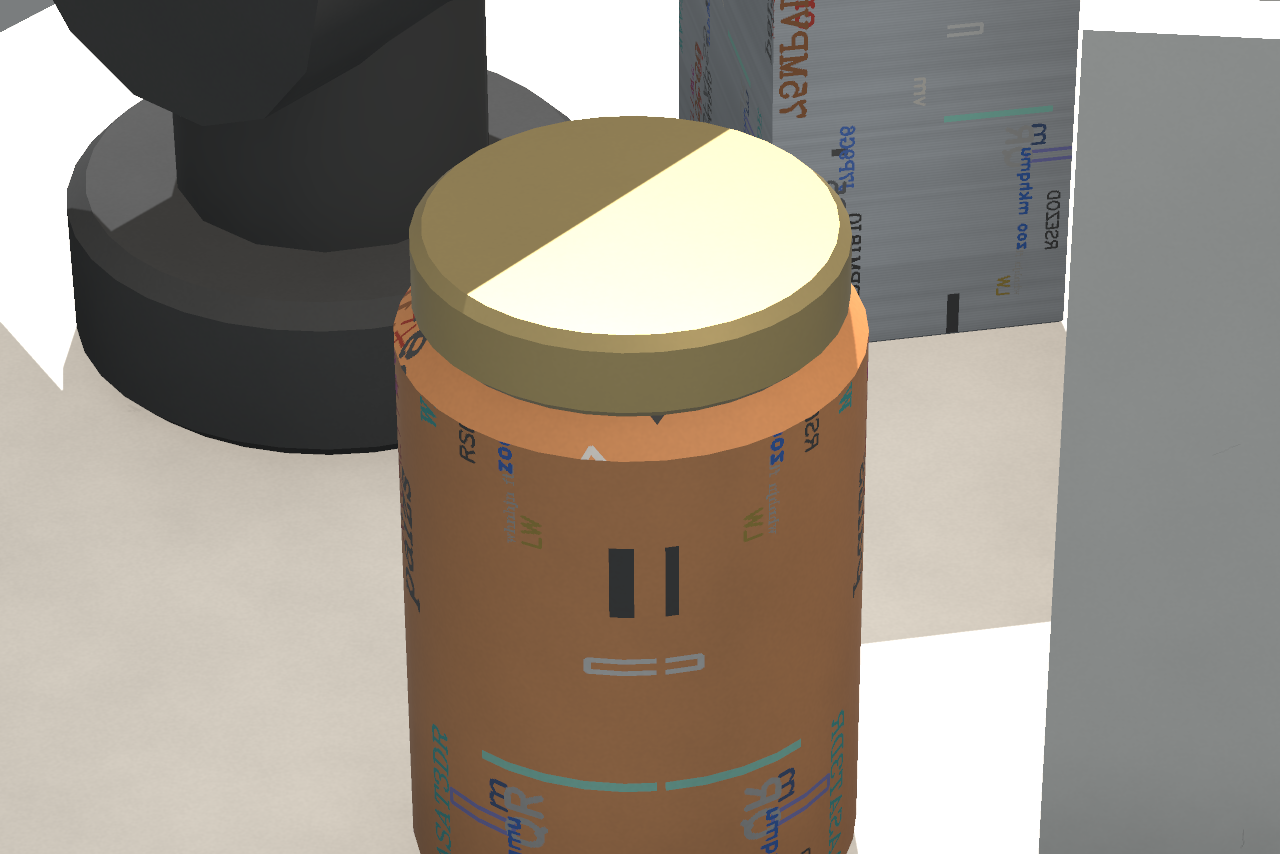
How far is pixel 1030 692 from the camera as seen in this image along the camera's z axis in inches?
33.88

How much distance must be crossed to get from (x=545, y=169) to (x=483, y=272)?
0.106ft

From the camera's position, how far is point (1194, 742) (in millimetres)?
788

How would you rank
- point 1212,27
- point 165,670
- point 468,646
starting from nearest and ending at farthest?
point 1212,27, point 468,646, point 165,670

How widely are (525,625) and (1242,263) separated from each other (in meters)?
0.127

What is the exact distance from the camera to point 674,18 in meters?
1.067

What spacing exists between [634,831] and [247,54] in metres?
0.182

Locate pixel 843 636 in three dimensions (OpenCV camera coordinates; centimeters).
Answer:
(3.3, 3.4, 78.2)

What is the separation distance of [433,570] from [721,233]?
7.2cm

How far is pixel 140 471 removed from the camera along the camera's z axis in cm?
92.0

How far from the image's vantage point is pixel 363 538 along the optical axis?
0.901 meters

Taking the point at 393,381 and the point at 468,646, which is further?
the point at 393,381

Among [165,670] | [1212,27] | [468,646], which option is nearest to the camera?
[1212,27]

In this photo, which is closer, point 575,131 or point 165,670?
point 575,131

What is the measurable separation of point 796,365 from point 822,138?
0.622 feet

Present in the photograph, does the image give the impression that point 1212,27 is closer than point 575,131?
Yes

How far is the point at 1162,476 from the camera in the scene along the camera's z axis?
2.490 ft

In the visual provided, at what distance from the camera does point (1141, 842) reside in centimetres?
80.1

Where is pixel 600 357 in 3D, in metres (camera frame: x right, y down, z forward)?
(-0.006, -0.011, 0.730)

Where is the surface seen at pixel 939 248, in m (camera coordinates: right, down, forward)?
(0.059, -0.035, 0.946)

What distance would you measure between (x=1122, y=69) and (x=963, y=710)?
173 mm

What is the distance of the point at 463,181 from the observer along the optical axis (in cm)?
76.7

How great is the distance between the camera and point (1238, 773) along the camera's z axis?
0.790 meters
